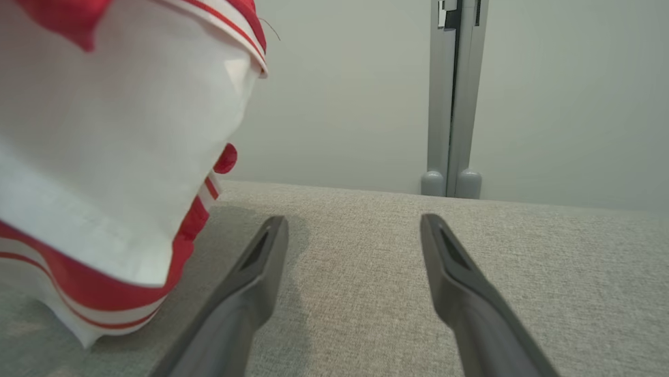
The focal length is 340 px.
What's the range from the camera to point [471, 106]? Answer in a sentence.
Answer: I'd say 50.3 centimetres.
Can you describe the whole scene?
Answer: Two dark gripper fingers reach over a grey, speckled surface. A red and white item with stripes fills the left side, and a pale panel with upright grey metal posts stands behind.
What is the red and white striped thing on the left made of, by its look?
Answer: Fabric or cloth
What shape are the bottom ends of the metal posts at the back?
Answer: Rounded
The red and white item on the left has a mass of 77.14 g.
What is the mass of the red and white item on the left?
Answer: The red and white item on the left has a mass of 77.14 g.
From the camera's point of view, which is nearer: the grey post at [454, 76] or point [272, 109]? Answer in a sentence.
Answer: The grey post at [454, 76] sits closer.
